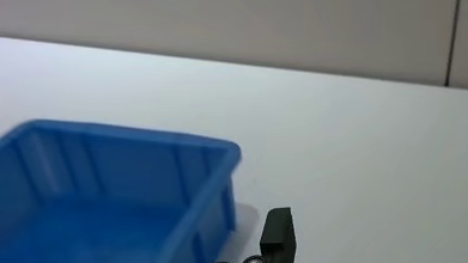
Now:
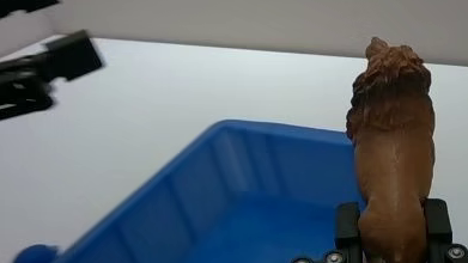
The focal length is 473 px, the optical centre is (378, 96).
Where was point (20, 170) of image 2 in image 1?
out of view
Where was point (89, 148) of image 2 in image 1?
out of view
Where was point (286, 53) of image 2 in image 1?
[111, 50]
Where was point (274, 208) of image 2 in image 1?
[92, 209]
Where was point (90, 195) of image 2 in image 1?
out of view
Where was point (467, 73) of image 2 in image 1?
[296, 76]
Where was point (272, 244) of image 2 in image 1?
[88, 245]
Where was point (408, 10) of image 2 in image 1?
[241, 14]
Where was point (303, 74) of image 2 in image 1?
[129, 73]
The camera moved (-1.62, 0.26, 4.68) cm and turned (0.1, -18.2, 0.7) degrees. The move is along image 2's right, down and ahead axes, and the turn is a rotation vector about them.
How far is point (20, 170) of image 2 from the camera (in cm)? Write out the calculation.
Match in image 1: out of view, so can't triangulate
Depth by eye: about 48.7 cm
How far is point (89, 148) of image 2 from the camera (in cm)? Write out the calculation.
Match in image 1: out of view, so can't triangulate
Depth by eye: about 50.8 cm
